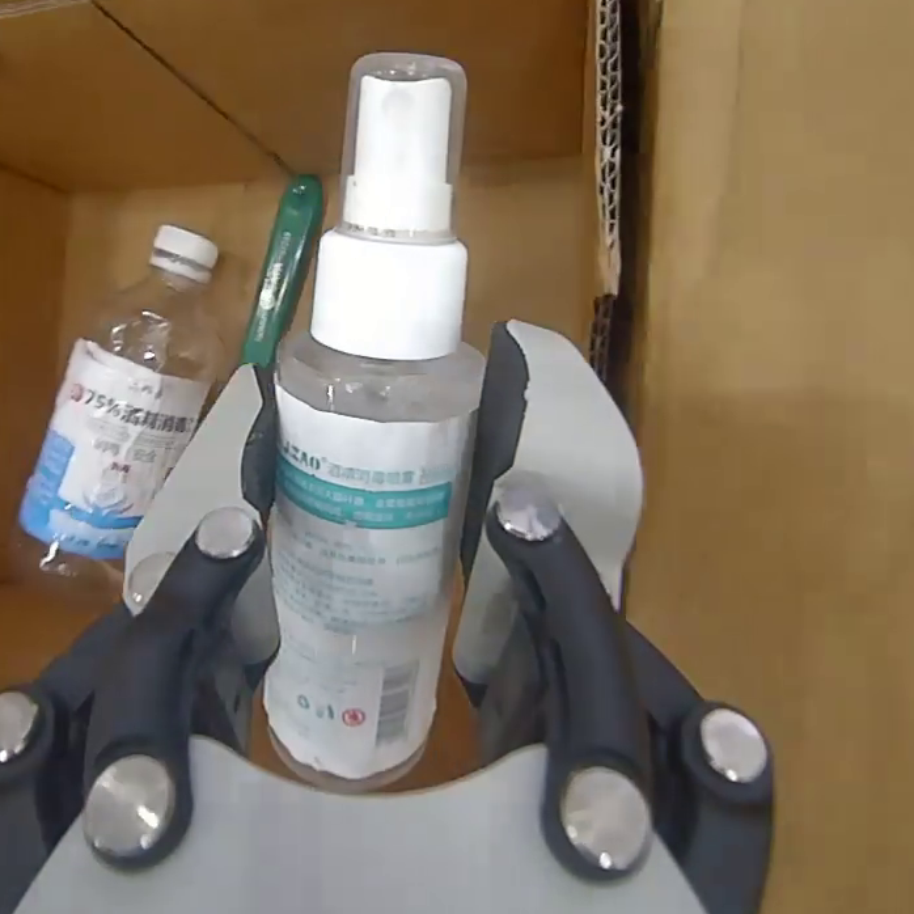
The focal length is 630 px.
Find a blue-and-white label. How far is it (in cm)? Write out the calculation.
Pixel: (97, 453)
Endpoints: (78, 553), (141, 366)
Size in pixels = sqrt((141 - 78)^2 + (553 - 366)^2) = 197 px
Physical size ≈ 8.7 cm
Distance from the camera = focal length * physical size / size in pixels = 630 * 8.7 / 197 = 27.8 cm
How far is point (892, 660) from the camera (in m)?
0.101
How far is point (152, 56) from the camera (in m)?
0.210
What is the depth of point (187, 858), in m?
0.053
